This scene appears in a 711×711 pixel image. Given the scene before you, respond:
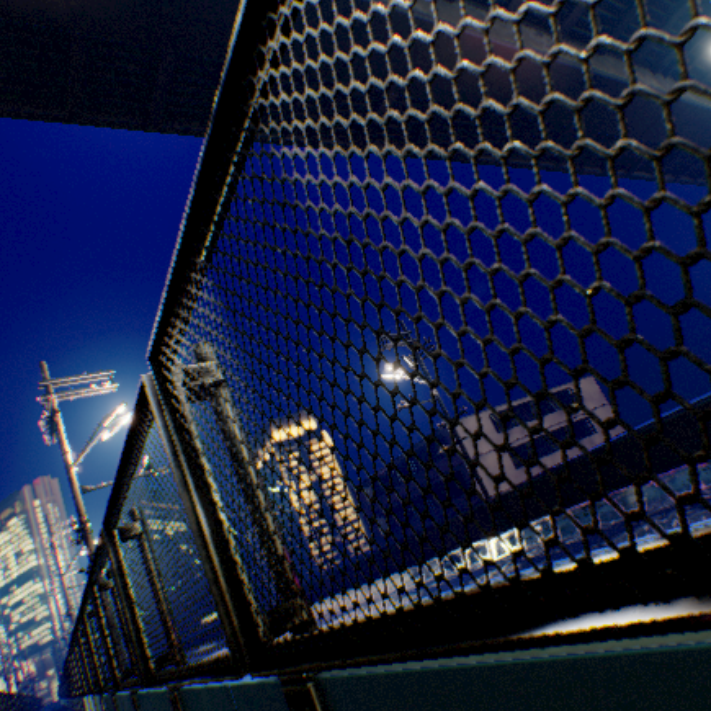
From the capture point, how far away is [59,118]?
13.8 meters

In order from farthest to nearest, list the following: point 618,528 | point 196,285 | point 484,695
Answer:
point 618,528
point 196,285
point 484,695

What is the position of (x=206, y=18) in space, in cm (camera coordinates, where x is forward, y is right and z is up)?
(1131, -300, 695)

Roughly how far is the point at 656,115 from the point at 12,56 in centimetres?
2250

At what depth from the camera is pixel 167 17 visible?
11.0 metres

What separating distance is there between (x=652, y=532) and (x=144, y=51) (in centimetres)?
1506

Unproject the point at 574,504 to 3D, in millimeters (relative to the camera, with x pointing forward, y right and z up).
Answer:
(17289, 7615, -5139)

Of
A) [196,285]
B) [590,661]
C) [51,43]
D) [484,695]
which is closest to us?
[590,661]

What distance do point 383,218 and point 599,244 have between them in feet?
1.21

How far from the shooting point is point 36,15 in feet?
33.5

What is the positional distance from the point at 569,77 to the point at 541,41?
1.53m

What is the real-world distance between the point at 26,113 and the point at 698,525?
643 inches

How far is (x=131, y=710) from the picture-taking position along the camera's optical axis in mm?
6180

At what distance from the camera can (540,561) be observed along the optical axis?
1010 cm

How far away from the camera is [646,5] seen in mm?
17844

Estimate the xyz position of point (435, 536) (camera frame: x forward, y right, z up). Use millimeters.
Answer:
(24094, 3879, -8544)

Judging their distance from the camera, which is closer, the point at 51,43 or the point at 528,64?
the point at 51,43

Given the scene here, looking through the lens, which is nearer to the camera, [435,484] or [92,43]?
[92,43]

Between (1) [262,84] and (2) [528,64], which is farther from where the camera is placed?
(2) [528,64]

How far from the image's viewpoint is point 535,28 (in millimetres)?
16810

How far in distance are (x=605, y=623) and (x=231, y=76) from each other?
1159 mm

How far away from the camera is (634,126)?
21.6 metres

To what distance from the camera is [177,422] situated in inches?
76.7
